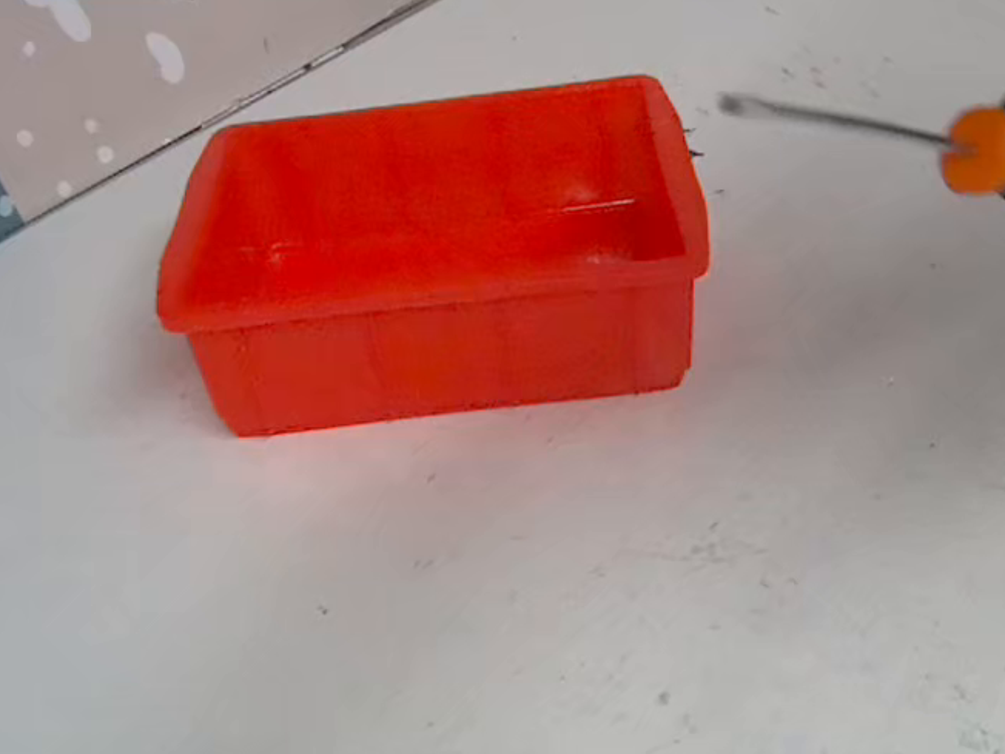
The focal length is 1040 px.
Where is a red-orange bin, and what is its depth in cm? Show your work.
Location: (404, 296)
Endpoints: (158, 289), (707, 226)
Size in pixels = √((707 - 158)² + (289 - 226)²) = 553 px
Physical size ≈ 19.7 cm
Depth = focal length · physical size / size in pixels = 1040 · 19.7 / 553 = 37.0 cm
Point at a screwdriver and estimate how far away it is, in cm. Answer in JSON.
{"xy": [979, 154], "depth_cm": 23.3}
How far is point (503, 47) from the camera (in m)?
0.615
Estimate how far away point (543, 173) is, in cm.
47.0
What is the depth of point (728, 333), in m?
0.426
